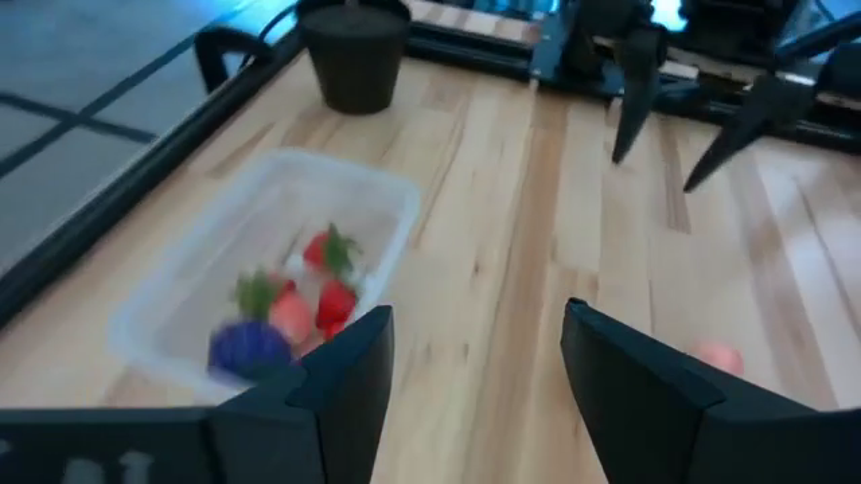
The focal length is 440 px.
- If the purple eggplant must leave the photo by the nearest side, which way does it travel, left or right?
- Left.
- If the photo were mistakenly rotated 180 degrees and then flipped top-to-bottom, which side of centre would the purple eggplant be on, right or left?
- Right.
